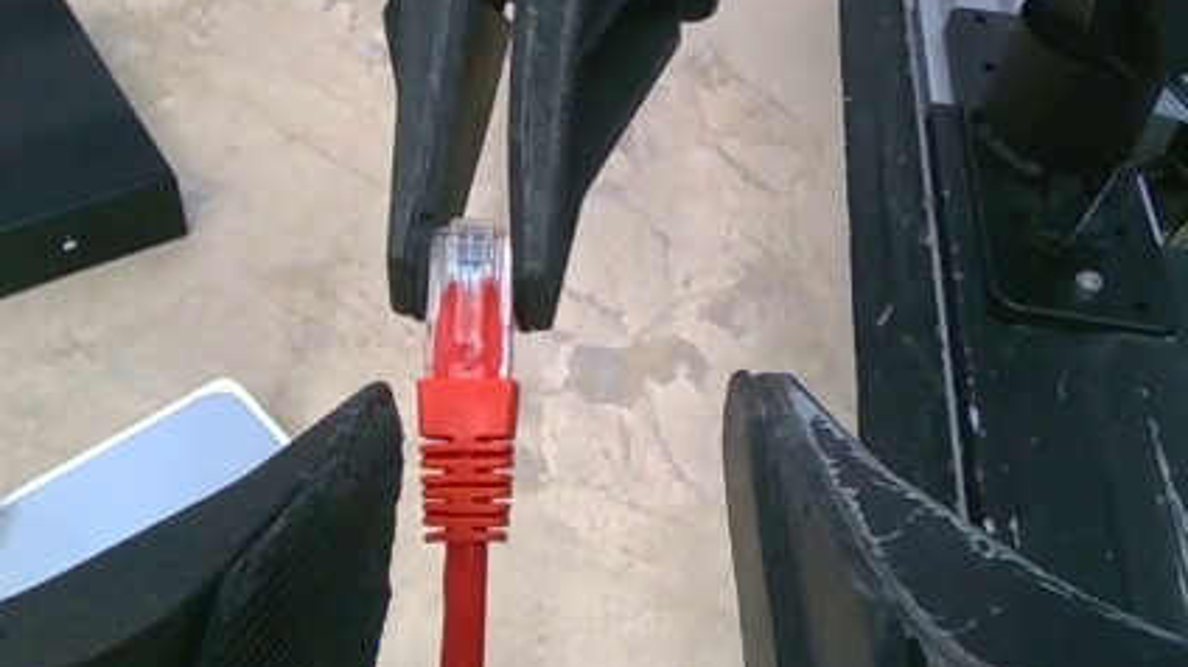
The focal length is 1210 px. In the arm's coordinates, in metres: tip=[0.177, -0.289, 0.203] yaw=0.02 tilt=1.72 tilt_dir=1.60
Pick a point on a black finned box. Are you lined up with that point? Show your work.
Black finned box: at (54, 175)
Where the gripper would land, going straight down: below the picture
Error right in the picture: about -0.174 m
Error up in the picture: about 0.214 m
Picture right, in the arm's axes = (cos(yaw), sin(yaw)) = (cos(0.02), sin(0.02)) = (1.000, 0.020)
Picture up, in the arm's axes = (-sin(yaw), cos(yaw)) = (-0.020, 1.000)
Move = error right * picture right + error up * picture up = -0.174 * (1.000, 0.020) + 0.214 * (-0.020, 1.000) = (-0.178, 0.211) m
New position = tip + move = (0.177, -0.289) + (-0.178, 0.211) = (-0.001, -0.078) m
Distance to move = sqrt((-0.178)^2 + 0.211^2) = 0.276 m
Lined up (within 0.02 m)? 0.276 >= 0.02, so no
